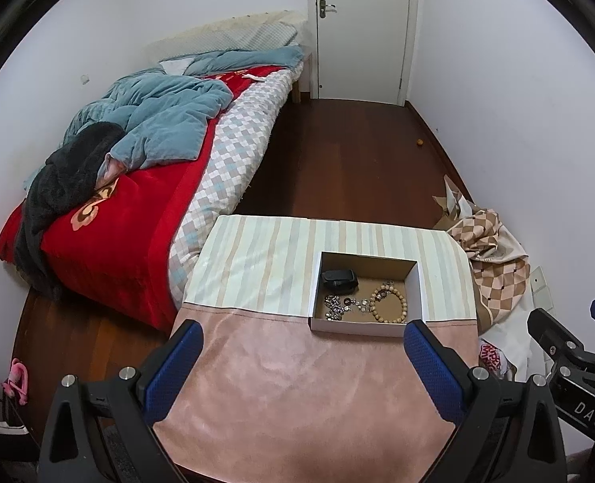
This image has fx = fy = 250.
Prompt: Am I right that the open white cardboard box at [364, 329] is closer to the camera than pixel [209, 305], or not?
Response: yes

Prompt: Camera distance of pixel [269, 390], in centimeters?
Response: I'd estimate 32.8 centimeters.

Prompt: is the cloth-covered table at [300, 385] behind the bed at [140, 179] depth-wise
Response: no

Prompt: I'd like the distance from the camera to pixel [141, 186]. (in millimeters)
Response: 570 millimeters or so.

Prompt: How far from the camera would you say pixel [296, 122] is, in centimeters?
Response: Estimated at 170.8 centimeters.

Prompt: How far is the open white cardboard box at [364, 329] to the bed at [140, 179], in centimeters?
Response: Just about 69.3 centimeters.

